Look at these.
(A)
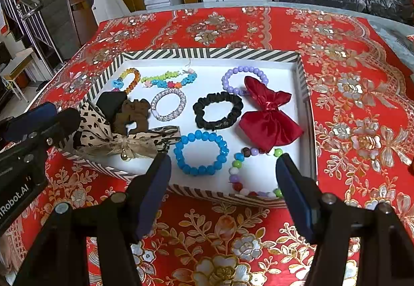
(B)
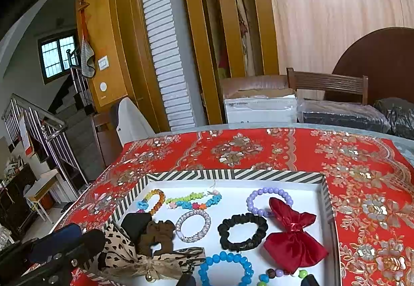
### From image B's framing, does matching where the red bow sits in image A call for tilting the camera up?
No

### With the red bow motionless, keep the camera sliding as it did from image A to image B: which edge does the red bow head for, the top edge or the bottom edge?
The bottom edge

